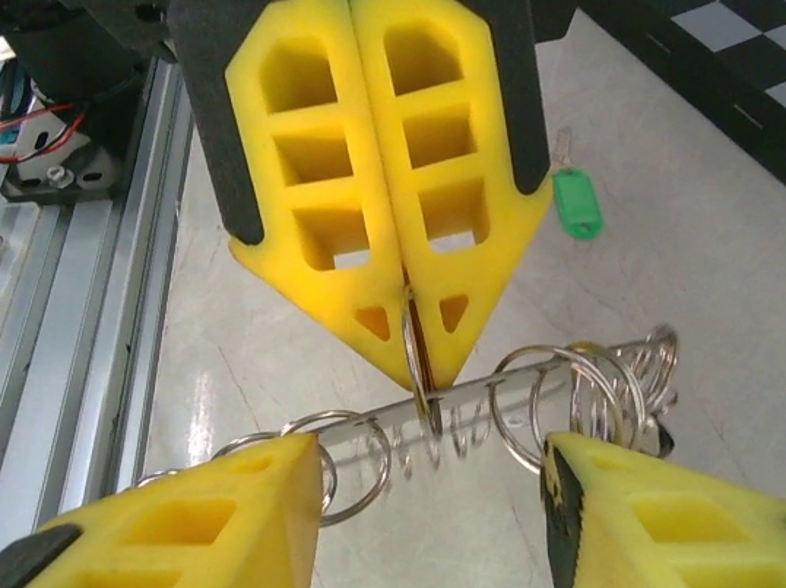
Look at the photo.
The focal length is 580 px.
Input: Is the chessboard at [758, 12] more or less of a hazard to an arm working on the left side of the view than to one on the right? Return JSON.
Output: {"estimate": "less"}
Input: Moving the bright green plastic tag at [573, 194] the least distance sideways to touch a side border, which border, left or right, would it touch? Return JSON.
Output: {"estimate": "right"}
